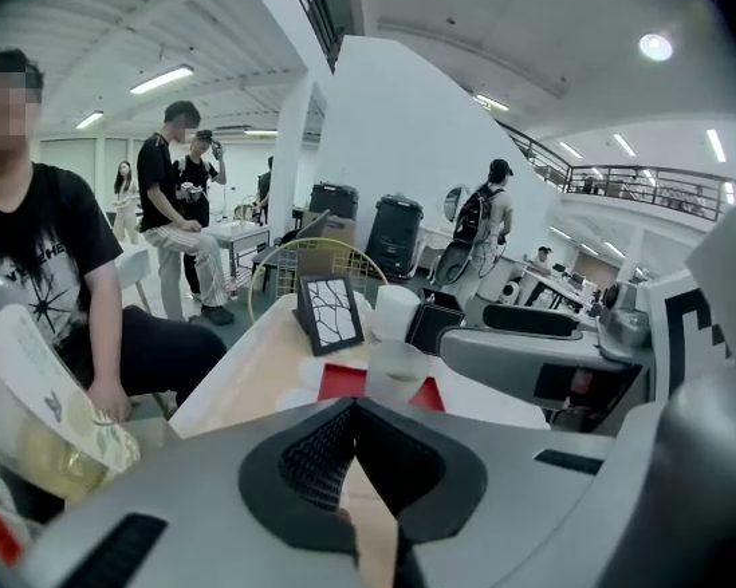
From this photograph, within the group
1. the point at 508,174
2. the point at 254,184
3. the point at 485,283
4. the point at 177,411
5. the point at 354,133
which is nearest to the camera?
the point at 177,411

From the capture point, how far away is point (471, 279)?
68.88 inches

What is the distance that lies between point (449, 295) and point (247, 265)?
2338 millimetres

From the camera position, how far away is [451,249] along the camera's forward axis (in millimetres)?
1798

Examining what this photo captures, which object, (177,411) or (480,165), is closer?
(177,411)

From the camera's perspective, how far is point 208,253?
100.6 centimetres

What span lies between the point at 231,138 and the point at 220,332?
4.86 m

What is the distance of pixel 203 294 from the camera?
3.594 ft

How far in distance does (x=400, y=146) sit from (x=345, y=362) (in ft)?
10.05

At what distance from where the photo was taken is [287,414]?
76 millimetres

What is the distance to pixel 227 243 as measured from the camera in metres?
1.42

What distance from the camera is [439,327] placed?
0.39 meters

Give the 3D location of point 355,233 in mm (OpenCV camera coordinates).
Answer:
(-168, -874, 2858)

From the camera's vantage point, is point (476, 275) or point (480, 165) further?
point (480, 165)

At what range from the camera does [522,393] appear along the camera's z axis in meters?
0.09

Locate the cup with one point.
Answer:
(398, 362)

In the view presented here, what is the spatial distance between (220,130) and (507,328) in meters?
5.87

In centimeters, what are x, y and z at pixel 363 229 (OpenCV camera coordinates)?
(-5.1, -93.0, 284.9)
